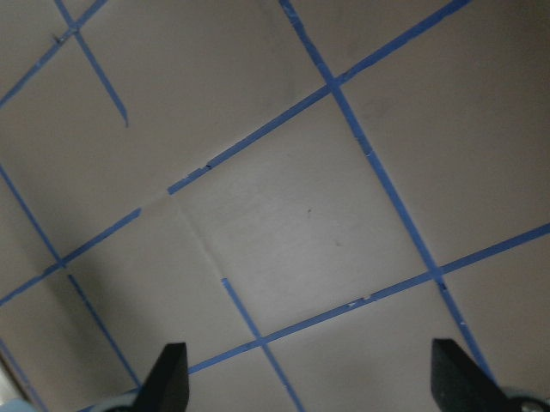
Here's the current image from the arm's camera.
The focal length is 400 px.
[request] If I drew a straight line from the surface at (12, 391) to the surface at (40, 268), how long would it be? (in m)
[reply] 0.294 m.
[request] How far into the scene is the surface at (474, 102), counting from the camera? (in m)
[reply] 0.395 m.
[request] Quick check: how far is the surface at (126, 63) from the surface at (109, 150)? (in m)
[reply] 0.118 m.
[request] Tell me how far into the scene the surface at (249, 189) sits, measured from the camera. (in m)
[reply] 0.492 m.
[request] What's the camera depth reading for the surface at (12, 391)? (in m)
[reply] 0.739 m.
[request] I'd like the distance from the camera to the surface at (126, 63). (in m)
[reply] 0.494 m.
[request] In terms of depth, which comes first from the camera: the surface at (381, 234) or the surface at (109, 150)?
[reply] The surface at (381, 234).
